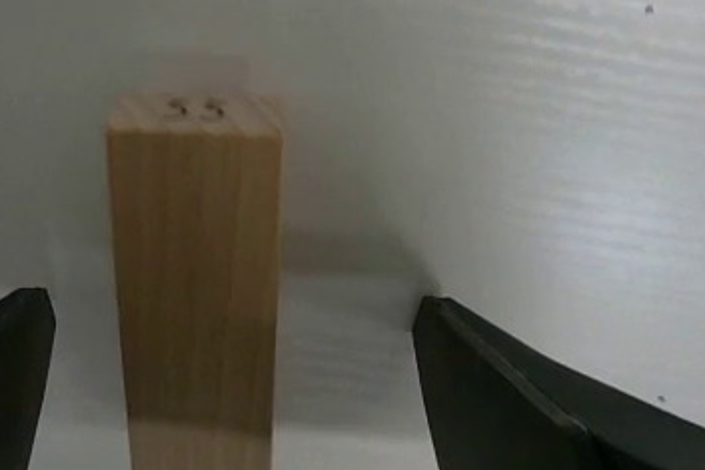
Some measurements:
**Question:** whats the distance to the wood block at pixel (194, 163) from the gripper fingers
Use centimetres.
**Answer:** 4.5 cm.

